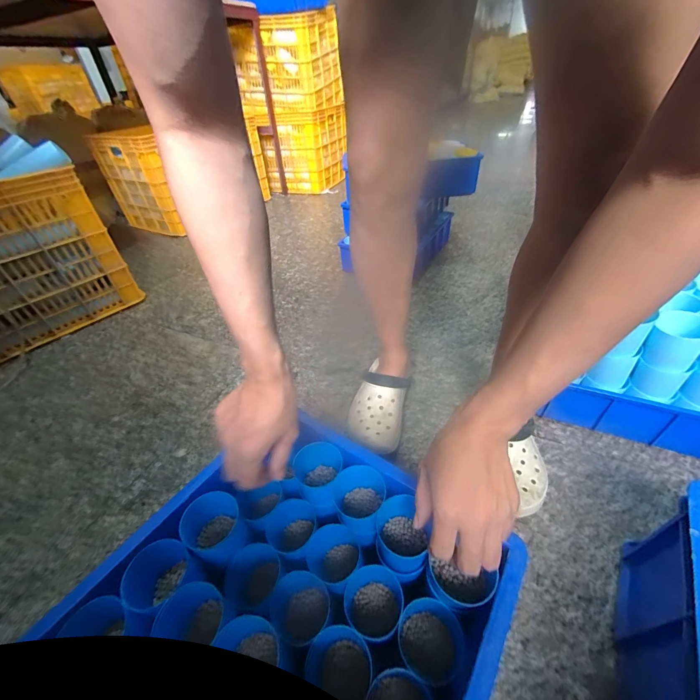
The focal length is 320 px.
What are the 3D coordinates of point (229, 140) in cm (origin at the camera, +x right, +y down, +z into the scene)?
(-9.4, -16.4, 24.8)

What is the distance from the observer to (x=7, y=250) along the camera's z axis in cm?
76.5

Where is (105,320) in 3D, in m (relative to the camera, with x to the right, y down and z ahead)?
(-0.741, -0.088, 0.962)

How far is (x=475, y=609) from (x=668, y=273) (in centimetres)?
30.5

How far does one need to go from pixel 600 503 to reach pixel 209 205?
2.143ft

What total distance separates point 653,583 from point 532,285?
35.8 centimetres

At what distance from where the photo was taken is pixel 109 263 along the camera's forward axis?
3.050ft

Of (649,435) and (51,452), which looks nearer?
(649,435)

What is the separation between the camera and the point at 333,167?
1828 mm

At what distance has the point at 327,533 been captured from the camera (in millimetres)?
404

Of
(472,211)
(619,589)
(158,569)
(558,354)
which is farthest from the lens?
(472,211)

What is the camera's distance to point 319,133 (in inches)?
63.89

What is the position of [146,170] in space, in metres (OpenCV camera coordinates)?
(-0.802, -0.708, 1.253)

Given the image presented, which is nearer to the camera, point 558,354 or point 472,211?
point 558,354

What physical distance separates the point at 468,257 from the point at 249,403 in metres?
1.03

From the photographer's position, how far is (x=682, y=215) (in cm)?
17.7

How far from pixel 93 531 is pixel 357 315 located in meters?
0.71

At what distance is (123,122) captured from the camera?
5.454 ft

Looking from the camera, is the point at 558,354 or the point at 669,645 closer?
the point at 558,354

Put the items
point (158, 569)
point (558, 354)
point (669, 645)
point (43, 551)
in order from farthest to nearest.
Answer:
1. point (43, 551)
2. point (158, 569)
3. point (669, 645)
4. point (558, 354)

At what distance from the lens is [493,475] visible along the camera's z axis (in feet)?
0.87

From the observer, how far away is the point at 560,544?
45.4cm

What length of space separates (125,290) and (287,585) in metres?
1.01
